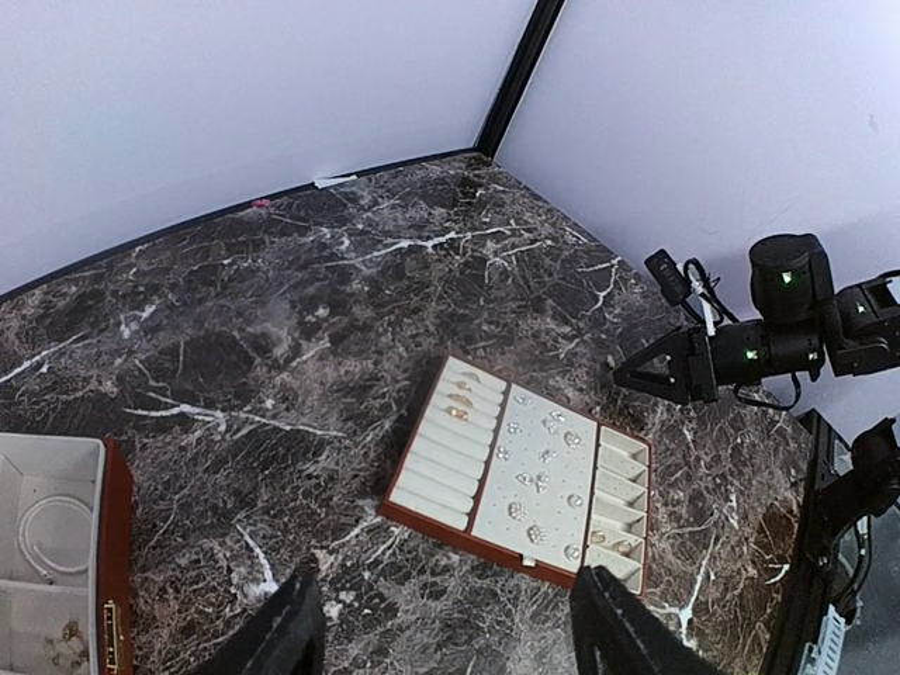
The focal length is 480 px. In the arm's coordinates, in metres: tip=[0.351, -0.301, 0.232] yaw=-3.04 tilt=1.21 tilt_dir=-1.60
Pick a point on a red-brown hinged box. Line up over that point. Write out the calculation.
Red-brown hinged box: pixel (511, 477)
Going straight down, the gripper lands at: (332, 668)
Error right in the picture ≈ 0.115 m
Error up in the picture ≈ 0.143 m
Picture right, in the arm's axes = (cos(yaw), sin(yaw)) = (cos(-3.04), sin(-3.04)) = (-0.995, -0.101)
Picture up, in the arm's axes = (-sin(yaw), cos(yaw)) = (0.101, -0.995)
Move = error right · picture right + error up · picture up = 0.115 · (-0.995, -0.101) + 0.143 · (0.101, -0.995) = (-0.100, -0.154) m
Goal = tip + move = (0.351, -0.301) + (-0.100, -0.154) = (0.251, -0.455) m
Length of the move = √((-0.100)² + (-0.154)²) = 0.184 m
Lined up to begin with (within 0.02 m)? 0.184 ≥ 0.02, so no
